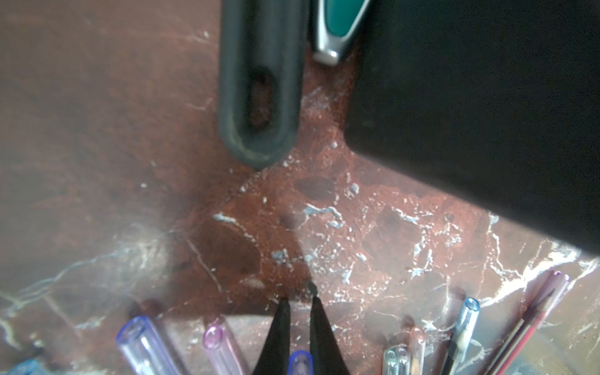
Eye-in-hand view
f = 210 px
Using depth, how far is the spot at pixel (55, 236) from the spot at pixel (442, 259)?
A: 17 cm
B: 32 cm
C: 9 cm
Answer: A
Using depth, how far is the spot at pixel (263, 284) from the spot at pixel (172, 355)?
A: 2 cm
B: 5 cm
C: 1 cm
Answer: B
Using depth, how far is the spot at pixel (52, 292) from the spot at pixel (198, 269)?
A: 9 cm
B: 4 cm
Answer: B
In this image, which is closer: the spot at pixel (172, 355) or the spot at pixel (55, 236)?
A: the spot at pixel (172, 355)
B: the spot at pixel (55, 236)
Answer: B
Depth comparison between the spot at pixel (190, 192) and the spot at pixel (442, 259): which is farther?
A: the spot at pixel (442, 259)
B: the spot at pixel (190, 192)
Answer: A
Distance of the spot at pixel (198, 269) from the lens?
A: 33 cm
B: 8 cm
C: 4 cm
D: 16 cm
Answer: B
